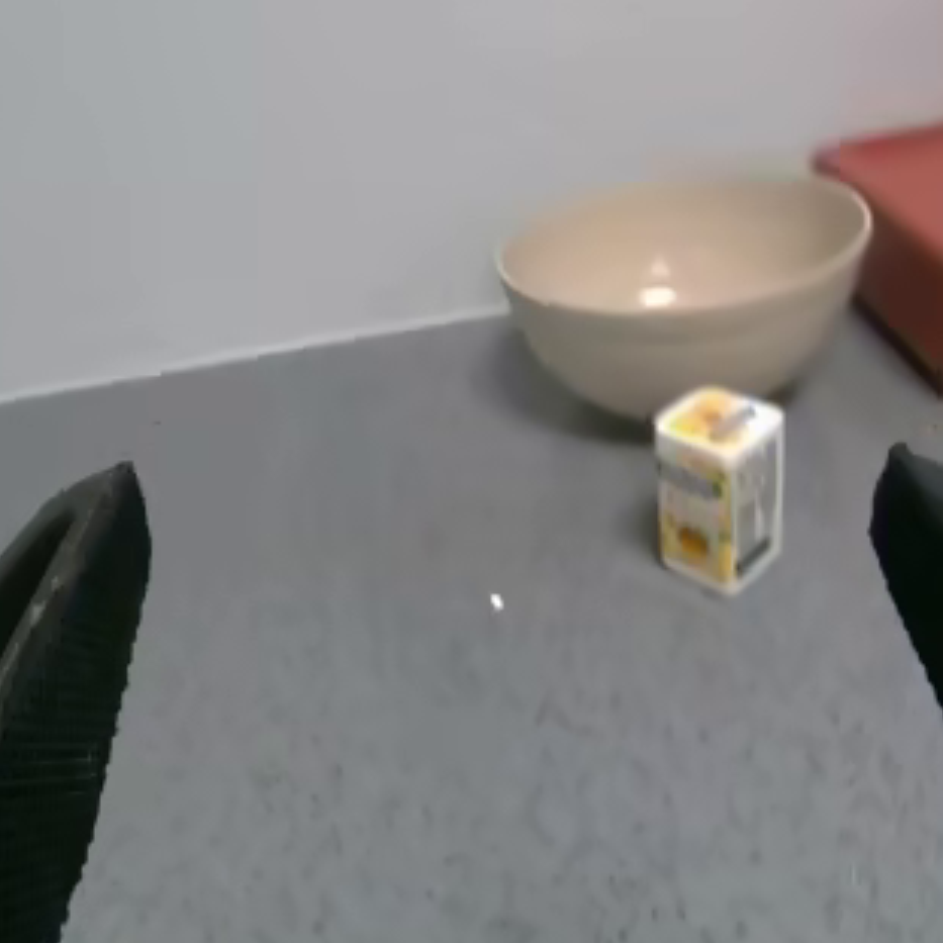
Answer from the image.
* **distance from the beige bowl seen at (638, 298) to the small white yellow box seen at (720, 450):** 24.7 cm
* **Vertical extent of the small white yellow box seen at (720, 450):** 7.9 cm
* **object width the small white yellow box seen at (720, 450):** 5.1 cm
